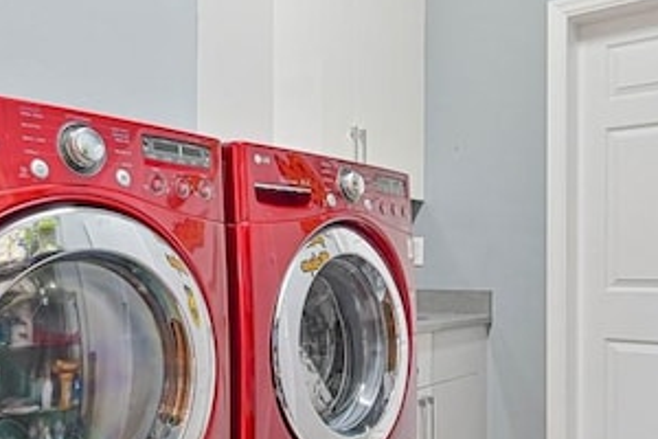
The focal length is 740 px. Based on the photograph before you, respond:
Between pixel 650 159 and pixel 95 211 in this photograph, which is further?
pixel 650 159

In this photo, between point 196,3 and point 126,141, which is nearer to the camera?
point 126,141

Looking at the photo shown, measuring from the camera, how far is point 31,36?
1899 mm

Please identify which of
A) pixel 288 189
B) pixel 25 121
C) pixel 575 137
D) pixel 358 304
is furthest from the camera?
pixel 575 137

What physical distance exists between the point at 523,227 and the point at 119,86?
1538 millimetres

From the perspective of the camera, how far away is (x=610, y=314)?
2.74m

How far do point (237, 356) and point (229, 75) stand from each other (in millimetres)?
1311

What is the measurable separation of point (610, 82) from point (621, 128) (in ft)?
0.57

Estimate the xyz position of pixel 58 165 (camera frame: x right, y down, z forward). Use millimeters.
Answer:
(-375, -74, 989)

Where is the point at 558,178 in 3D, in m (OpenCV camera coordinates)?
(0.79, -0.13, 2.73)

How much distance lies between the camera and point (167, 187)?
1153 mm

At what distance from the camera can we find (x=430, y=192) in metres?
3.04

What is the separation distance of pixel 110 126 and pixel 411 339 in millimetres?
896

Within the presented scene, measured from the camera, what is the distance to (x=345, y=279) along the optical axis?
1609 millimetres

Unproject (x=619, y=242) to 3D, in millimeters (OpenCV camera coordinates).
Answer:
(1008, 90, 2738)

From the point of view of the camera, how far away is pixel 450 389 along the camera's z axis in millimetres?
2593

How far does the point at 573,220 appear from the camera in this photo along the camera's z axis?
110 inches

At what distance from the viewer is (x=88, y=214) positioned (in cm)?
101

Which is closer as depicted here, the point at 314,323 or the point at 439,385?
the point at 314,323

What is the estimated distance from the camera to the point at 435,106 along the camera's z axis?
3047 mm

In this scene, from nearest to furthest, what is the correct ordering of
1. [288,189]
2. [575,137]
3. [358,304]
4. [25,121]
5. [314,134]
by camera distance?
1. [25,121]
2. [288,189]
3. [358,304]
4. [314,134]
5. [575,137]

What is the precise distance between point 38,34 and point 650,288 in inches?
84.3

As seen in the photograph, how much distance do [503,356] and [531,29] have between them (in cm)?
120
